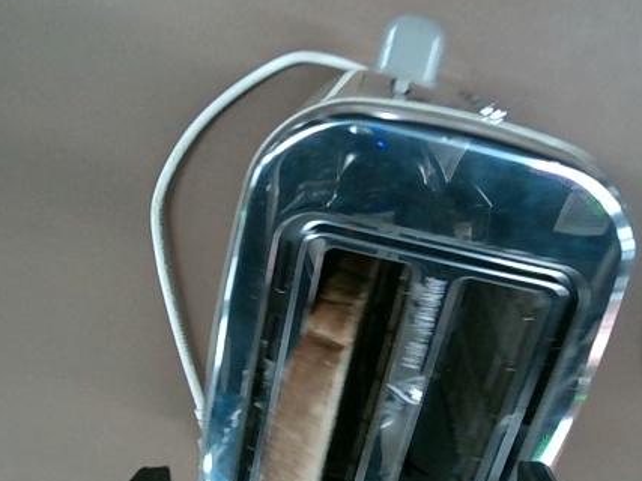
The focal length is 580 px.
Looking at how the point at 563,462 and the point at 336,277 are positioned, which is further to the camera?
the point at 563,462

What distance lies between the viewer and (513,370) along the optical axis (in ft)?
0.764

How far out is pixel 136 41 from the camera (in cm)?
37.3

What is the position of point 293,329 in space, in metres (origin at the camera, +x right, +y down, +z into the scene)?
(-0.010, 0.035, 0.228)

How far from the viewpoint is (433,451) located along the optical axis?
259mm

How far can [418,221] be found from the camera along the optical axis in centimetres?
20.7

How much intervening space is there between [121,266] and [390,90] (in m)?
0.264

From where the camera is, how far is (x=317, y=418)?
198 mm

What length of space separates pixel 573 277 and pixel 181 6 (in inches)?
11.05

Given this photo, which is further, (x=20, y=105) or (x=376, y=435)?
(x=20, y=105)

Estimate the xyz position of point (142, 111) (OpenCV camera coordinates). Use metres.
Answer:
(-0.113, -0.082, 0.387)

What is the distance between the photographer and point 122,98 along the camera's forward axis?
0.385m

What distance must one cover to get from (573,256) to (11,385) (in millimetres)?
432

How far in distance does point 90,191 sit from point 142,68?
3.57 inches

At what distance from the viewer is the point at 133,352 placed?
448 mm

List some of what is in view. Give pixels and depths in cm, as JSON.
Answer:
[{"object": "toaster", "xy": [561, 238], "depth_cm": 20.5}]

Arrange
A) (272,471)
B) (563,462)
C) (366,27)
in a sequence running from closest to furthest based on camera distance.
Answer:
(272,471), (366,27), (563,462)

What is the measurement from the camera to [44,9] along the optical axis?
37.1 cm
